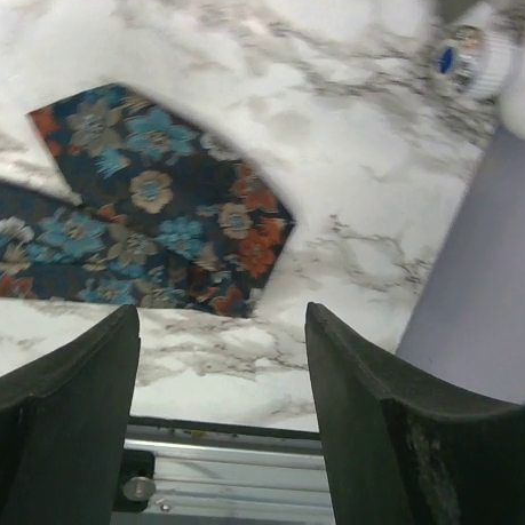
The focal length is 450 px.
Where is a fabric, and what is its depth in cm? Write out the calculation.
Location: (176, 227)
Edge pixels: (73, 300), (90, 90)
Size in the image = √((90 - 73)² + (300 - 90)²) = 211 px
True size ≈ 14.2 cm
Distance = focal length · true size / size in the image = 450 · 14.2 / 211 = 30.3 cm
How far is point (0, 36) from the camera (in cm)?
24.7
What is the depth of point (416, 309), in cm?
35.5
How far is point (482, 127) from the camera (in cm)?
29.5
